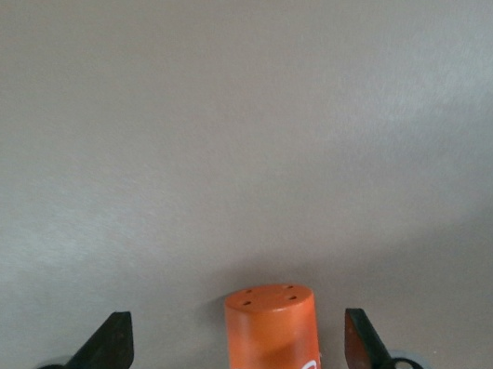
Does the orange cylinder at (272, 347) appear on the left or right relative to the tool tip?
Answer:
right
